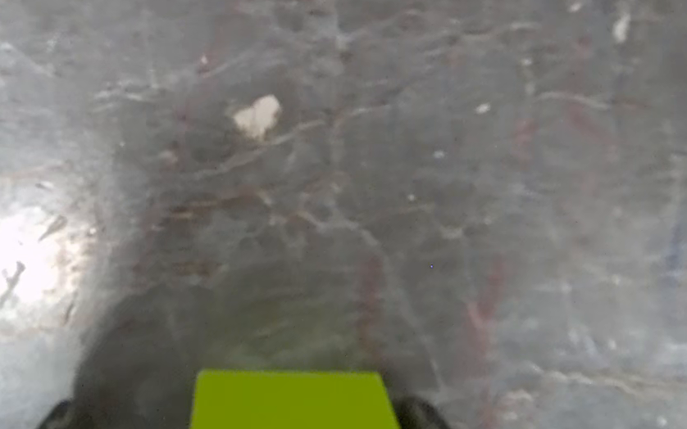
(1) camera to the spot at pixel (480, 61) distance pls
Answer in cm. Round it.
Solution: Close to 9 cm.
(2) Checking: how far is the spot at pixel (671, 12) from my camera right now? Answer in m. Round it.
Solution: The depth is 0.09 m.
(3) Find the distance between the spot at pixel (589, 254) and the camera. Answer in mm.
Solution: Roughly 98 mm from the viewpoint.
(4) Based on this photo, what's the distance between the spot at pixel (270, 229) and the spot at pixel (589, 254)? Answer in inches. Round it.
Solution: Roughly 2 in.
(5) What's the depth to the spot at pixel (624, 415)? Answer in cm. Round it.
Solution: Approximately 11 cm.
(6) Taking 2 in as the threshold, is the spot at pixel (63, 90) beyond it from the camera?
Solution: yes
